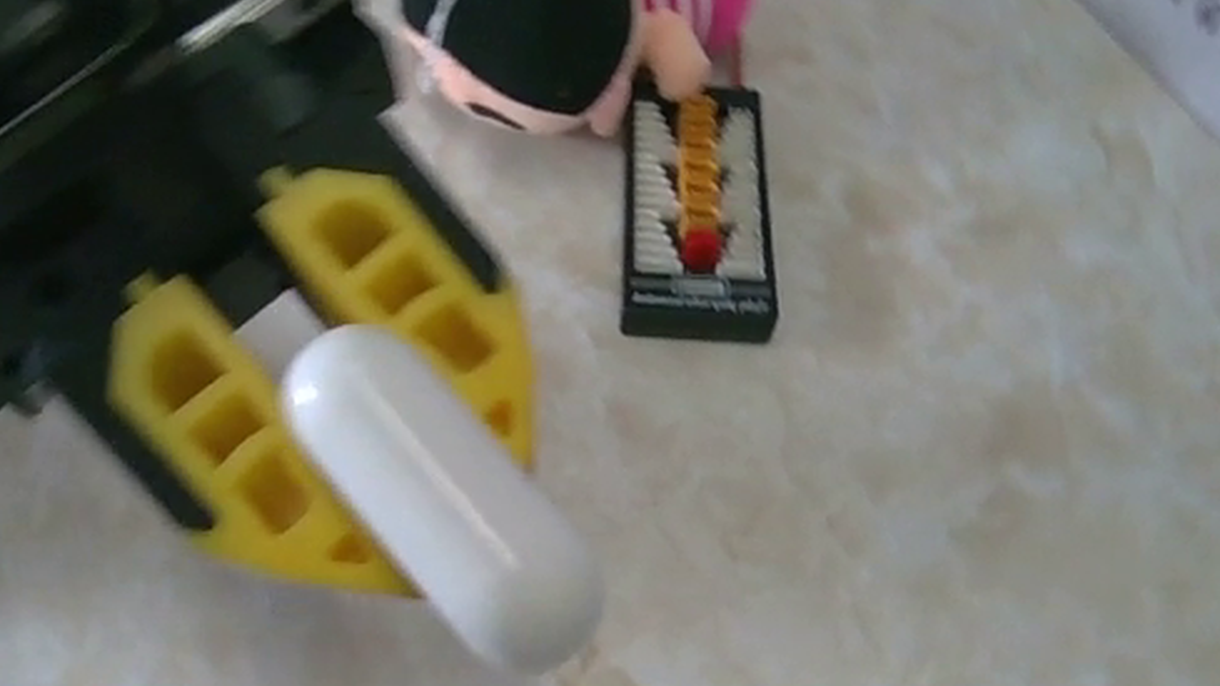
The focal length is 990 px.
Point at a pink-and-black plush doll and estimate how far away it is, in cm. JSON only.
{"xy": [537, 13], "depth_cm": 41.1}
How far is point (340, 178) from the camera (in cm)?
15.5
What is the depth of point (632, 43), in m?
0.446
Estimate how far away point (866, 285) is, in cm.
45.5
